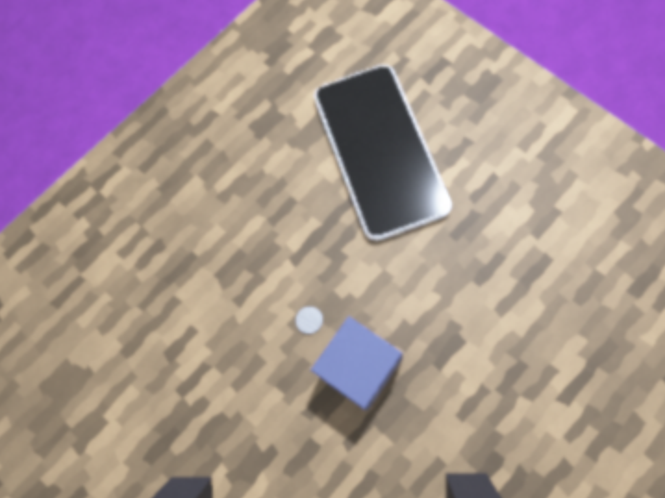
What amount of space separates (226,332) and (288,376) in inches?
2.41

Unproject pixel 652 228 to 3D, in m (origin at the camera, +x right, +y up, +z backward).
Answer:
(0.252, 0.016, -0.374)

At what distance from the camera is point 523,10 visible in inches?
60.04

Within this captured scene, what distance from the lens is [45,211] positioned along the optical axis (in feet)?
1.479

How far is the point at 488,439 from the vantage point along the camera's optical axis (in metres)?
0.343

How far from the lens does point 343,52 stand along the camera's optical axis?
0.462 metres

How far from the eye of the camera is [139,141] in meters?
0.461

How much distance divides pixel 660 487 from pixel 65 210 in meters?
0.513

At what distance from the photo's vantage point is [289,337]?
387mm

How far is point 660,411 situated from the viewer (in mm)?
333

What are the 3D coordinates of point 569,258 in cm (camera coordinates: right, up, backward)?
(18.6, -0.7, -37.6)

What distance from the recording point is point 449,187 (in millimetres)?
408

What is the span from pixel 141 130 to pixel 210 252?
13.7 cm
